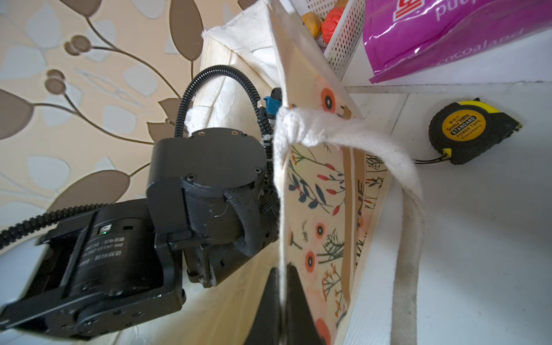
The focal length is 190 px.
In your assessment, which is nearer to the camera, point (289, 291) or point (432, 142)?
point (289, 291)

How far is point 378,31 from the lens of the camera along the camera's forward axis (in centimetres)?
14.1

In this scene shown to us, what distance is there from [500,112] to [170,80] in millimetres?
616

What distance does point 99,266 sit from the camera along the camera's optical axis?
12.3 cm

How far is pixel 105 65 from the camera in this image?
0.405 meters

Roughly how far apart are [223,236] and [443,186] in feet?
0.957

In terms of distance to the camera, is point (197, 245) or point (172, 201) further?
point (197, 245)

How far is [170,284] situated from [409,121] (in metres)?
0.378

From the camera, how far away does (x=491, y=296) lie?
204 mm

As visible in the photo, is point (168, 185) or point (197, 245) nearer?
point (168, 185)

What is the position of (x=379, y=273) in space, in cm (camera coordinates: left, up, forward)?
(-13.6, -14.1, 27.4)

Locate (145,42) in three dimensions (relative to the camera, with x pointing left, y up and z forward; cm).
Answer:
(31.2, 26.6, 43.6)

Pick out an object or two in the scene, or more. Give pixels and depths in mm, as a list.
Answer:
- tape measure (466, 131): 243 mm

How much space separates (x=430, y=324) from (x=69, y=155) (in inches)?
26.39

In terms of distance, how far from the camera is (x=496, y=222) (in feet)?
0.725

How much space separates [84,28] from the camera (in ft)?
1.230

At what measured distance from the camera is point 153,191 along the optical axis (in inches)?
4.12

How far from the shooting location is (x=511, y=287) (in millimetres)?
197
